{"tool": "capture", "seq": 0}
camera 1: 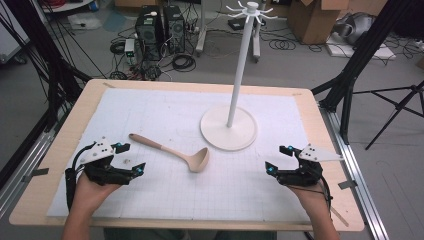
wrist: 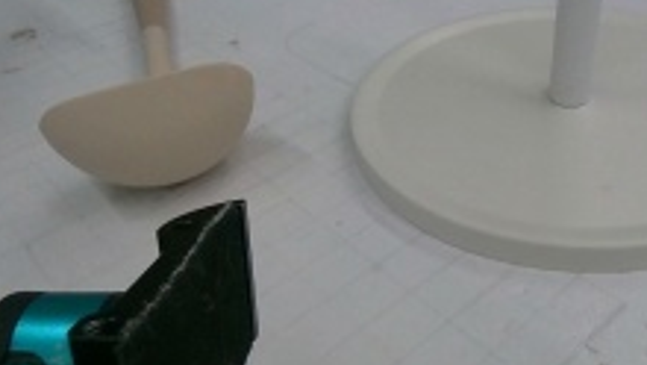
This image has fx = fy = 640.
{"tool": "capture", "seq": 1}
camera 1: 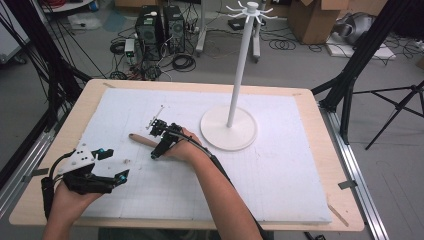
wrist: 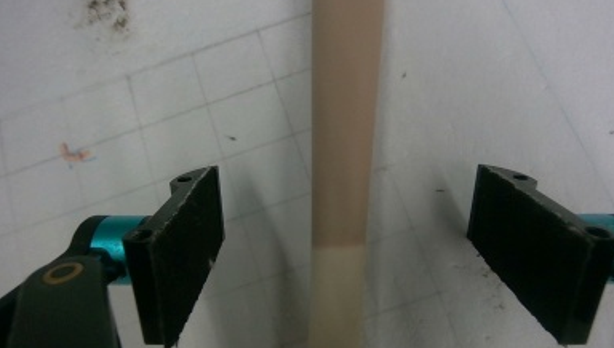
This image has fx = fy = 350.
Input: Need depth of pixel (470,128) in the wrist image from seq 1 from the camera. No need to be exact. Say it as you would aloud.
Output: One hundred three millimetres
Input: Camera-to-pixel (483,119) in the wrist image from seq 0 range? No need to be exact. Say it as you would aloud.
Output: Two hundred eighty-four millimetres
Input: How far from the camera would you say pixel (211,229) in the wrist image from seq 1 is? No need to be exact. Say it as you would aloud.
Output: Eighty-five millimetres
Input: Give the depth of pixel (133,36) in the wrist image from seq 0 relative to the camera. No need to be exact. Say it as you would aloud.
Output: Four hundred forty-five millimetres
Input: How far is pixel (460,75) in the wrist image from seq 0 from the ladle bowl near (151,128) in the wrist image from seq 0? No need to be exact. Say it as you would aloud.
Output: One hundred forty-nine millimetres
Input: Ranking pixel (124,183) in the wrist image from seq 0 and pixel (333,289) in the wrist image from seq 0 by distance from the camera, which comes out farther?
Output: Pixel (124,183) in the wrist image from seq 0
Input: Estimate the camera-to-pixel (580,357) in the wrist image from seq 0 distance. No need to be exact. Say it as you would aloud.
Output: One hundred eighty-nine millimetres
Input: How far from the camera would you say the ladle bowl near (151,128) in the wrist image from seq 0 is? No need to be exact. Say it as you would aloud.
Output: Two hundred sixty millimetres
